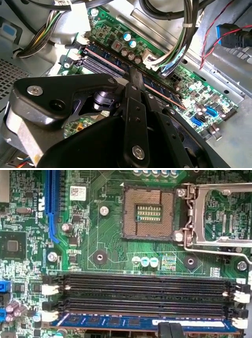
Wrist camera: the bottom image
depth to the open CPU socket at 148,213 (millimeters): 197
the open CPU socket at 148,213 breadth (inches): 1.6
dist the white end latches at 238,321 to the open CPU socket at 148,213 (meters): 0.112
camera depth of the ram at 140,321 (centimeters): 18.5
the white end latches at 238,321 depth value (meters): 0.189
